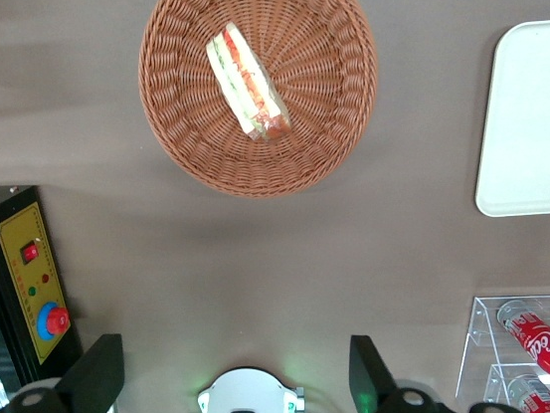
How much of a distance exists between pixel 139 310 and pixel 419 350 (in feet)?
1.650

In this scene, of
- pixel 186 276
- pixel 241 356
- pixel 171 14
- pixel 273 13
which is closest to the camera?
pixel 171 14

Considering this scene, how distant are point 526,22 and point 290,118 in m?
0.322

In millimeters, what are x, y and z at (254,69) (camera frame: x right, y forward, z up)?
(-24, 437, 154)

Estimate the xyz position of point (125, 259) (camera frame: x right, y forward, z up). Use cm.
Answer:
(-24.5, 62.6, -8.7)

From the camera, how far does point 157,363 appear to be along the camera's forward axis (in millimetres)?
704

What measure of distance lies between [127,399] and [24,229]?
403 millimetres

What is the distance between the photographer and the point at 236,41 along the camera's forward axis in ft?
1.487

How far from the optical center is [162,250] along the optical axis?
62.0 centimetres

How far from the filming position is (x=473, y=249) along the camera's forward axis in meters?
0.617

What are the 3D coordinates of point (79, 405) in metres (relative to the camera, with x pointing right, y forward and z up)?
(-0.058, 0.111, -0.059)

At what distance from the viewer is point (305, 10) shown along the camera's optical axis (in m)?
0.485

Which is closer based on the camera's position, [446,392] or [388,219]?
[388,219]

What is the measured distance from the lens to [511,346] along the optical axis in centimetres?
66.3

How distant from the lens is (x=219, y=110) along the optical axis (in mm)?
527

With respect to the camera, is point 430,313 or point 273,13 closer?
point 273,13

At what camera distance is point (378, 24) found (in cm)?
50.2

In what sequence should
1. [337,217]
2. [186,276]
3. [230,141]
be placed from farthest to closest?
[186,276] → [337,217] → [230,141]

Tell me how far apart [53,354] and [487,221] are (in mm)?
717

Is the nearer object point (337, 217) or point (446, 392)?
point (337, 217)

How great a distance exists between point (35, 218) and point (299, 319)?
1.482 ft

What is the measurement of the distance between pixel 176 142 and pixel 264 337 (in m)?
0.377

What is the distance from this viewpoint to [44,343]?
577mm
